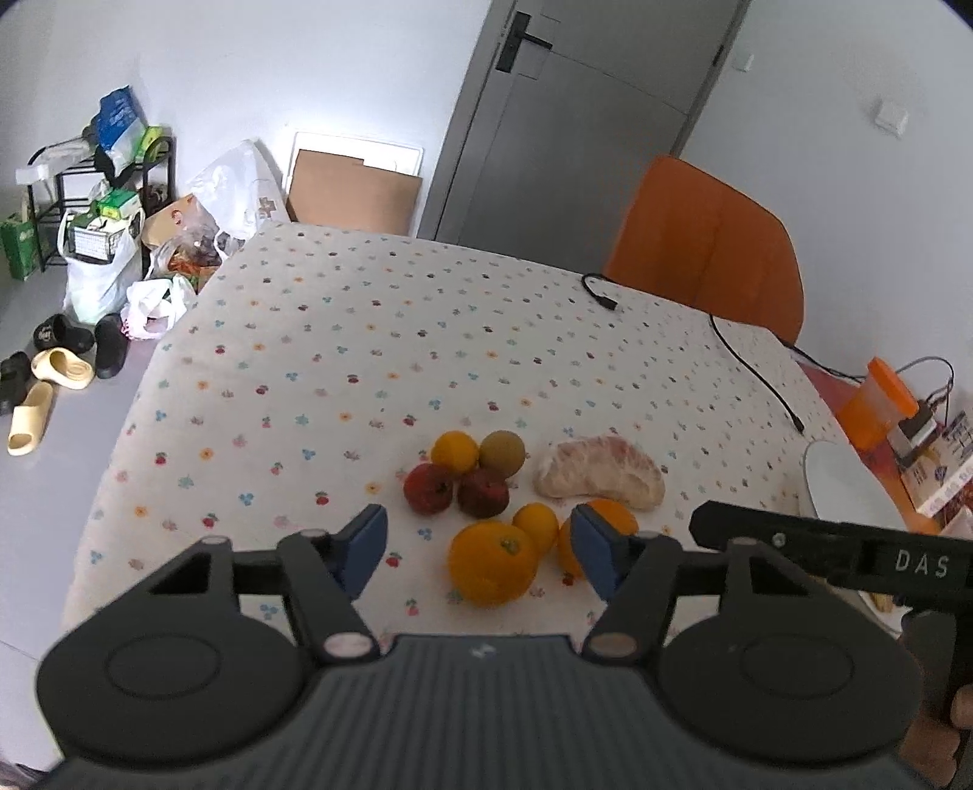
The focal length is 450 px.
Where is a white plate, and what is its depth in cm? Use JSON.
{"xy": [846, 492], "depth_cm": 33.8}
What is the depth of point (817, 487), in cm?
31.8
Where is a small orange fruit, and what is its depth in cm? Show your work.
Position in the image: (535, 516)
Edges: (523, 507), (554, 543)
Apparent span = sqrt((554 - 523)^2 + (543 - 507)^2) = 48 px
True span: about 2.4 cm
Distance = focal length * true span / apparent span = 450 * 2.4 / 48 = 22.5 cm
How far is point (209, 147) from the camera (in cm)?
120.8
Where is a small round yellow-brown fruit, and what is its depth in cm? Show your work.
Position in the image: (502, 451)
Edges: (482, 441), (523, 463)
Apparent span = sqrt((523 - 482)^2 + (463 - 441)^2) = 47 px
True span: about 2.5 cm
Distance = focal length * true span / apparent span = 450 * 2.5 / 47 = 23.9 cm
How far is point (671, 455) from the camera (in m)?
0.313
